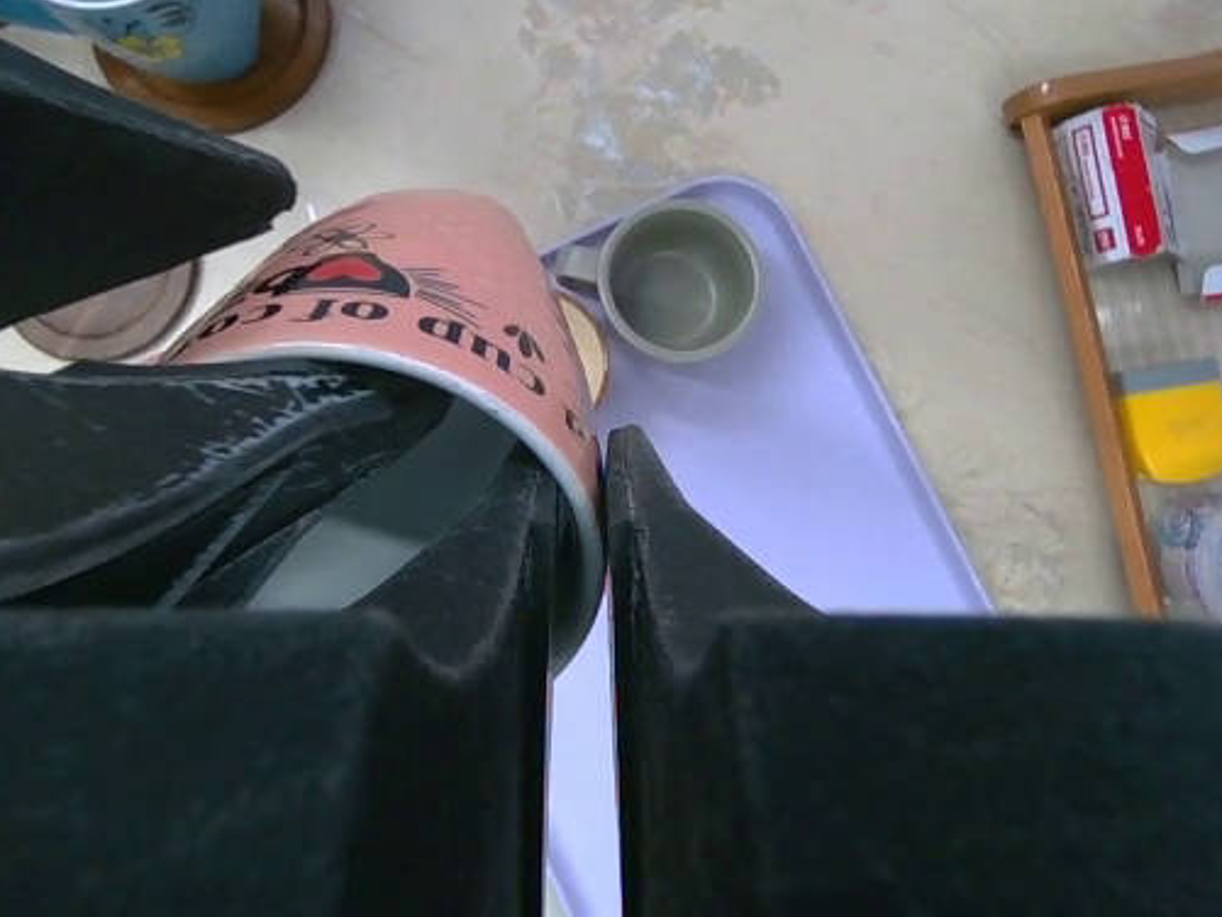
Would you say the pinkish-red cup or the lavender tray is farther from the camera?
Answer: The lavender tray.
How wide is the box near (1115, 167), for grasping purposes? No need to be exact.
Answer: Around 4 cm.
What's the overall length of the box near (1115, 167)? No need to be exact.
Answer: Around 7 cm.
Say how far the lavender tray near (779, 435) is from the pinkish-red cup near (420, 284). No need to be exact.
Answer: Around 33 cm.
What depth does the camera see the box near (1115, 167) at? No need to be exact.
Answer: Around 42 cm.
